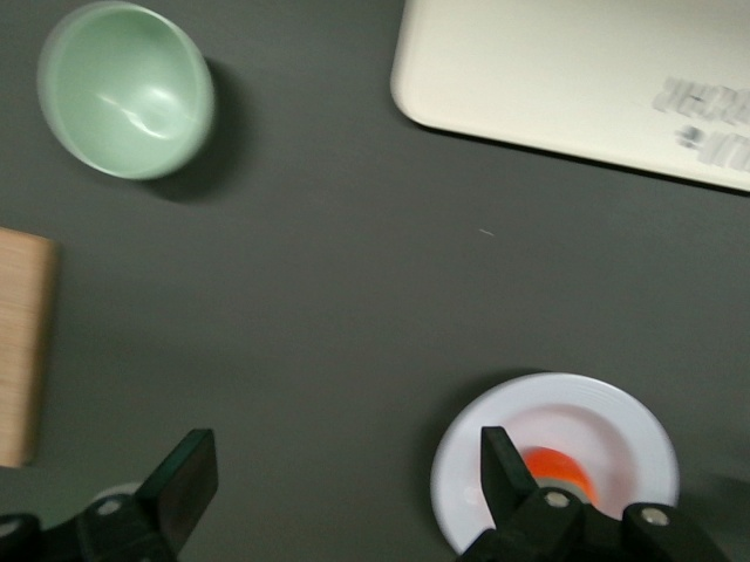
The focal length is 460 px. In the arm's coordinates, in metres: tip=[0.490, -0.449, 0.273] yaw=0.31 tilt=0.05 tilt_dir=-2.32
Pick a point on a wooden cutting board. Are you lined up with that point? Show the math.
Wooden cutting board: at (27, 256)
Where the gripper would land: (380, 318)
Offset right in the picture ≈ -0.336 m
Offset up in the picture ≈ 0.068 m
Picture right, in the arm's axes = (cos(yaw), sin(yaw)) = (cos(0.31), sin(0.31)) = (0.952, 0.305)
Picture up, in the arm's axes = (-sin(yaw), cos(yaw)) = (-0.305, 0.952)
Move = offset right × picture right + offset up × picture up = -0.336 × (0.952, 0.305) + 0.068 × (-0.305, 0.952) = (-0.341, -0.038) m
New position = tip + move = (0.490, -0.449) + (-0.341, -0.038) = (0.149, -0.487) m
Distance to move = √((-0.341)² + (-0.038)²) = 0.343 m
Lined up (within 0.02 m)? 0.343 ≥ 0.02, so no
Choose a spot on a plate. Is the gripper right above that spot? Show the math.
Plate: at (579, 416)
Where the gripper would land: (380, 318)
Offset right in the picture ≈ 0.186 m
Offset up in the picture ≈ -0.094 m
Picture right, in the arm's axes = (cos(yaw), sin(yaw)) = (cos(0.31), sin(0.31)) = (0.952, 0.305)
Picture up, in the arm's axes = (-sin(yaw), cos(yaw)) = (-0.305, 0.952)
Move = offset right × picture right + offset up × picture up = 0.186 × (0.952, 0.305) + (-0.094) × (-0.305, 0.952) = (0.206, -0.033) m
New position = tip + move = (0.490, -0.449) + (0.206, -0.033) = (0.696, -0.482) m
Distance to move = √(0.206² + (-0.033)²) = 0.209 m
Lined up (within 0.02 m)? 0.209 ≥ 0.02, so no
